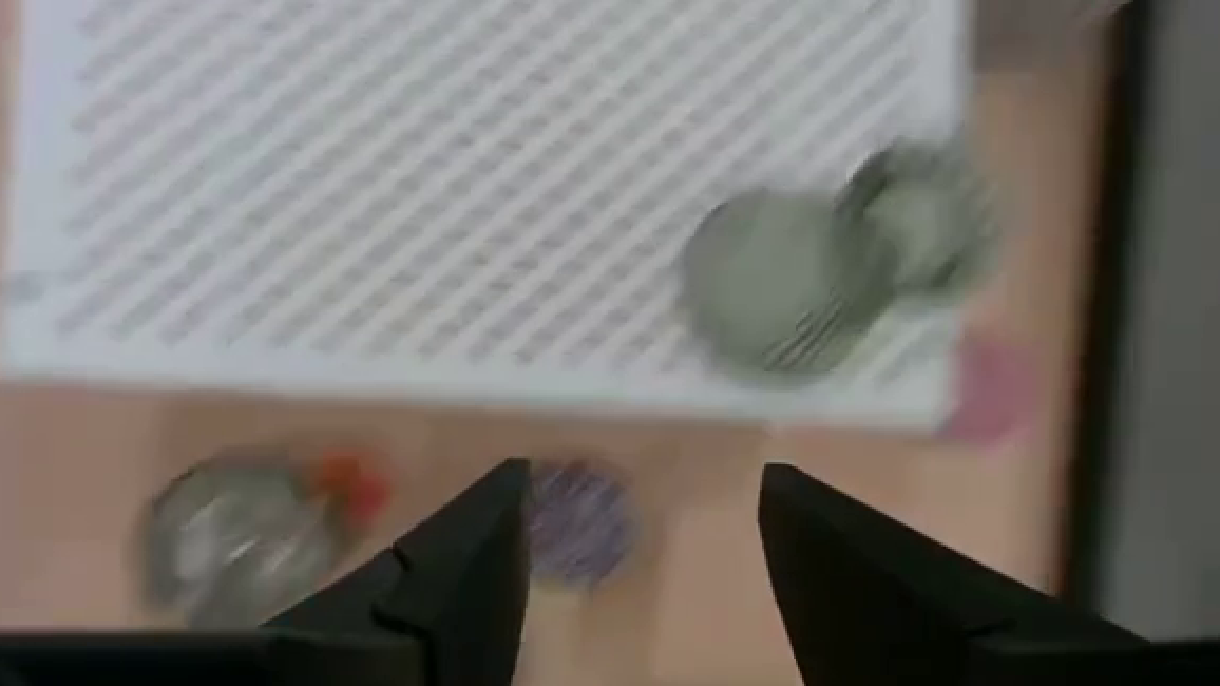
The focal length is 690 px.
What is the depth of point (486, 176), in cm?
23.0
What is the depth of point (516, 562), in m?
0.09
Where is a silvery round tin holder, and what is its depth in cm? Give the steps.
Pixel: (243, 541)
Endpoints: (145, 597), (312, 493)
Apparent span = sqrt((312 - 145)**2 + (597 - 493)**2) = 197 px
Real span ~ 7.8 cm
Depth = focal length * real span / apparent span = 690 * 7.8 / 197 = 27.3 cm
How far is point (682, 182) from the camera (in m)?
0.24
